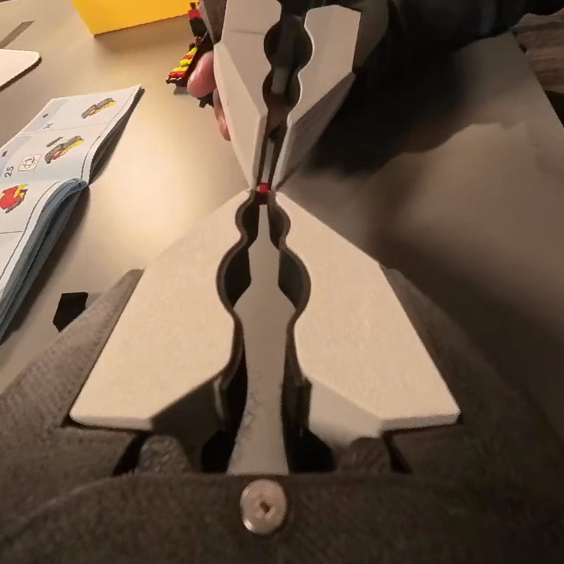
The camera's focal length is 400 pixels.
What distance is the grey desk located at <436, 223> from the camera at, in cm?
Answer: about 21.3 centimeters
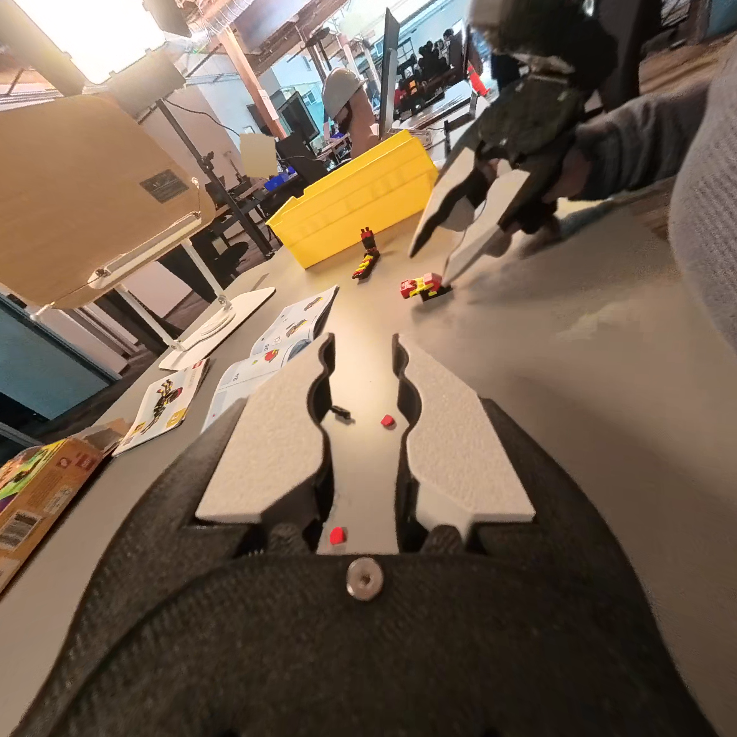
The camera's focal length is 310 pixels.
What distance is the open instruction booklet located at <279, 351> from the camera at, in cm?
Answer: about 33.2 centimeters
